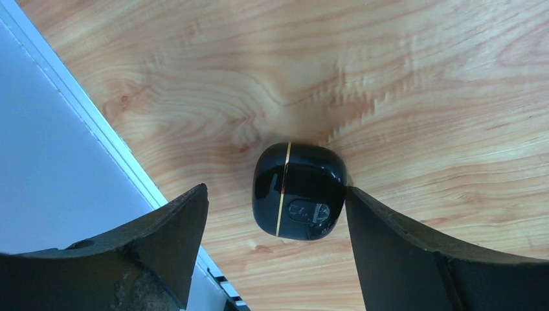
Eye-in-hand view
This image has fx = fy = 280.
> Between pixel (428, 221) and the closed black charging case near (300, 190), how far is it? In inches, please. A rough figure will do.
3 in
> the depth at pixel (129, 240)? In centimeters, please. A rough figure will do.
Its depth is about 8 cm.
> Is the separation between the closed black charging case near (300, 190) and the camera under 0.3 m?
yep
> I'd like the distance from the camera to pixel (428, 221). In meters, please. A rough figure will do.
That's 0.16 m.
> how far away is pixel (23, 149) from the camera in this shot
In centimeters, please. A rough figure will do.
16 cm or so.
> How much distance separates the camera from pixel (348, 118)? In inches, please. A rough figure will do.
The camera is 5 in from pixel (348, 118).
